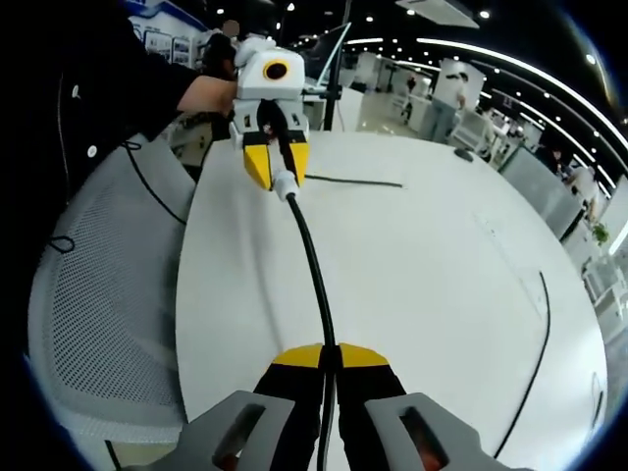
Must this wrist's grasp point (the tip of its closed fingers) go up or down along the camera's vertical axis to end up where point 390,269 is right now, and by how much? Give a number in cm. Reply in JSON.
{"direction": "up", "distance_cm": 2.7}

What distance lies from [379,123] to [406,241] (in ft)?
12.89

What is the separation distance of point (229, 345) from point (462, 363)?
27.0 cm

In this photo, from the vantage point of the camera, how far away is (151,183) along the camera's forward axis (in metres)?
0.23

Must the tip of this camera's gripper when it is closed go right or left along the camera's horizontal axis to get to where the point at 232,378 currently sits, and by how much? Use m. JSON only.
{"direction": "left", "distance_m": 0.090}

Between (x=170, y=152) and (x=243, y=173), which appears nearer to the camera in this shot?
(x=170, y=152)

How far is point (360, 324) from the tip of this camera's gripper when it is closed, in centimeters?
9.8

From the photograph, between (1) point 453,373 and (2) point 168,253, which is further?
(2) point 168,253

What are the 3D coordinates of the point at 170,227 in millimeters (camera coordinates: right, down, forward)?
(-232, -25, 257)

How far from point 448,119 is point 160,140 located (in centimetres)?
371.2

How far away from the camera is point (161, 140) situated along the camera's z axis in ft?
0.86

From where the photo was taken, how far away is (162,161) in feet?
0.86

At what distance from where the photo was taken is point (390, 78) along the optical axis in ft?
13.37

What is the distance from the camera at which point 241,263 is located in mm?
247

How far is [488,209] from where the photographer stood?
0.43m

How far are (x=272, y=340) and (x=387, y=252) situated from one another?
19.2cm

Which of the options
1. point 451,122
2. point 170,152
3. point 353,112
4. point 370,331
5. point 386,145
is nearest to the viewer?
point 370,331

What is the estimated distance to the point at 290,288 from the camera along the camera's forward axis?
0.23 meters

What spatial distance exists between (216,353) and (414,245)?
30.4 centimetres

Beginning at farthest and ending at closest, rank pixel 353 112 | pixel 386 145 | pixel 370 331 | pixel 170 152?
pixel 353 112
pixel 386 145
pixel 170 152
pixel 370 331

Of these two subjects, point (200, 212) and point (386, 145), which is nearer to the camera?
point (200, 212)

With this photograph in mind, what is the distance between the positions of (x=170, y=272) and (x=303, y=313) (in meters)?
0.19

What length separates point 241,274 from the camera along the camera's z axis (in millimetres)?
237

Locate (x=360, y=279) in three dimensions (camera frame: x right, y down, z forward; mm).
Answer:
(48, 45, 252)

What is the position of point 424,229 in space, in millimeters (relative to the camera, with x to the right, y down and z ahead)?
(180, -25, 332)

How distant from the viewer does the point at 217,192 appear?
339 millimetres

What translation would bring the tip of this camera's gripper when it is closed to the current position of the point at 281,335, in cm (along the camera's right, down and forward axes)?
(-4.5, 3.2, 6.9)
